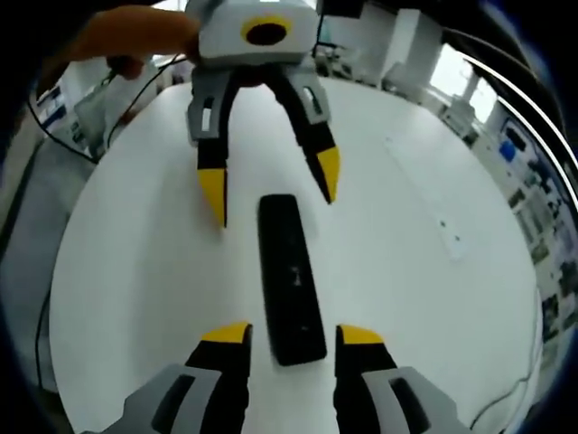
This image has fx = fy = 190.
Please report the distance between the lens and point (x=405, y=314). (Unit: centimeters) Write numbers in words. Fifteen centimetres
distance camera point (x=321, y=202)
(Unit: centimeters) Write numbers in words. Twenty centimetres
Quick check: how far is point (x=398, y=169) from point (x=405, y=314), in centimeters? Write numbers in words. Twenty-two centimetres
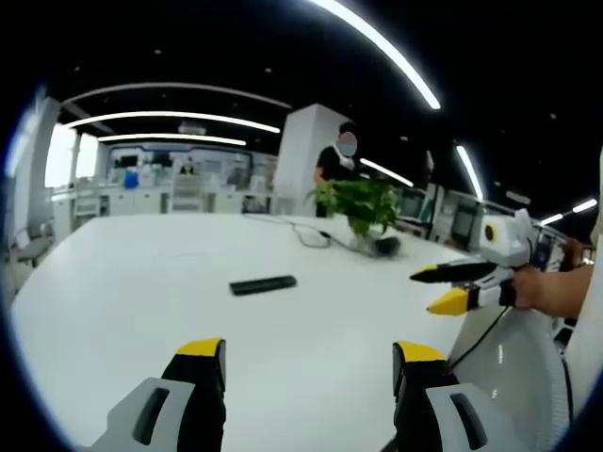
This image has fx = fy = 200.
Please report the distance between the lens and point (x=338, y=184). (Unit: centimeters) Write numbers in words. Eighty-four centimetres
distance camera point (x=280, y=104)
(Unit: centimeters) Write numbers in words. Three hundred eighteen centimetres
Quick check: how far is point (x=476, y=230) from point (x=201, y=135), in centimeters? Write numbers in words. Five hundred ninety-one centimetres
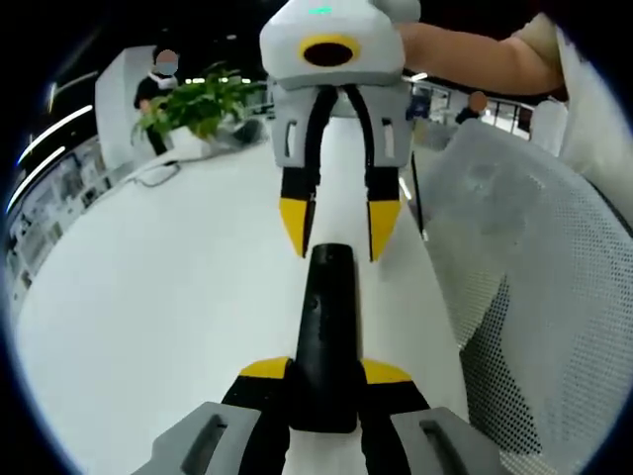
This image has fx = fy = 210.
Please report the distance between the lens and point (x=282, y=124). (Unit: centimeters) Write numbers in words. Twelve centimetres
distance camera point (x=300, y=101)
(Unit: centimeters) Write numbers in words. Eleven centimetres
Quick check: how far is point (x=313, y=170) from point (x=185, y=345), in centimeters? Write numbers in words. Eighteen centimetres
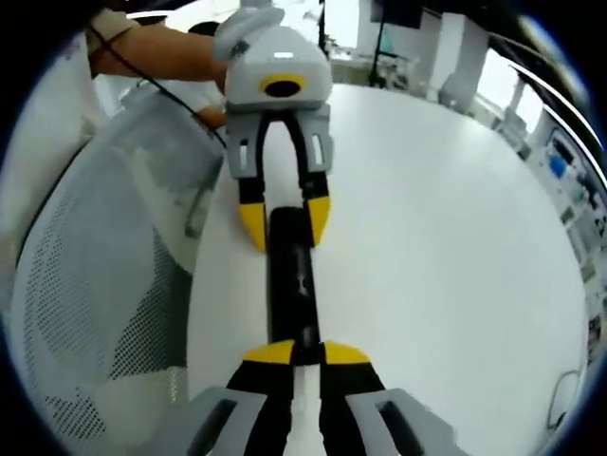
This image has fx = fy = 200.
Please report the distance between the lens and point (x=321, y=231). (Unit: centimeters) Write numbers in words. Eighteen centimetres
distance camera point (x=259, y=257)
(Unit: centimeters) Write numbers in words. Nineteen centimetres
Quick check: how far is point (x=408, y=256) from point (x=463, y=278), in centimeters? Write numbers in words. Eight centimetres
